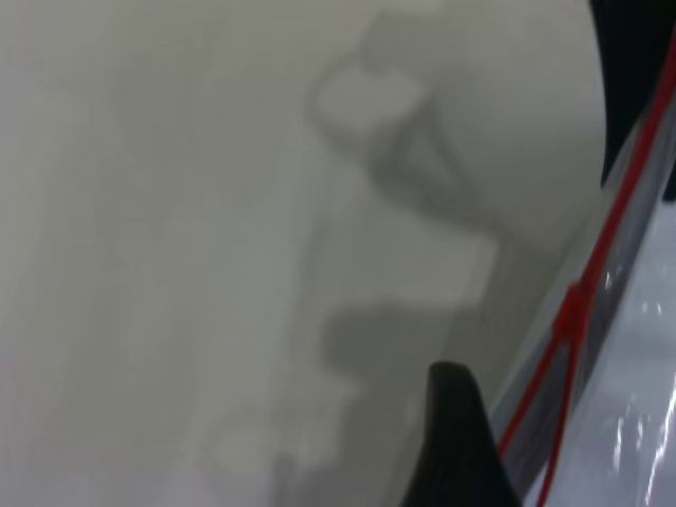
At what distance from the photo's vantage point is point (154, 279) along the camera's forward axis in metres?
0.281

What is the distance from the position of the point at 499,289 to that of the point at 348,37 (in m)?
0.130

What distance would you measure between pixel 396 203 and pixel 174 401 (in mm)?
125

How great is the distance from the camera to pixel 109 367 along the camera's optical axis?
276 mm

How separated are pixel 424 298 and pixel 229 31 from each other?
0.150 m

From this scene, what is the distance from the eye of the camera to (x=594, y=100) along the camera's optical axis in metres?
0.274

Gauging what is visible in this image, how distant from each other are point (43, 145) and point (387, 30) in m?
0.163

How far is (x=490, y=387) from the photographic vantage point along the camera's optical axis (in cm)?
26.1

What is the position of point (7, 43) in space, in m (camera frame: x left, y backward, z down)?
(0.158, -0.307, -0.102)

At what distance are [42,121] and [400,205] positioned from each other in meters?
0.168

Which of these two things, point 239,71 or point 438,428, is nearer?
point 438,428

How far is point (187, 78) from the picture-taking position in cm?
29.5

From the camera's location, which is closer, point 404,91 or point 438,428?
point 438,428

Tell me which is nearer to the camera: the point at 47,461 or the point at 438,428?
the point at 438,428

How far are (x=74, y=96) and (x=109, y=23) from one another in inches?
1.49

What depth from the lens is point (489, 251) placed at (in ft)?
0.883

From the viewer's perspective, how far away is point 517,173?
0.896 feet

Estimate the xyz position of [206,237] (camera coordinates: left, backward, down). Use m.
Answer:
(0.060, -0.282, -0.011)

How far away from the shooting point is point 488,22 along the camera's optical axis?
284 millimetres

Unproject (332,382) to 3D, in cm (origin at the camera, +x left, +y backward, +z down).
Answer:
(0.5, -26.5, 5.0)

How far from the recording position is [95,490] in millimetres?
268
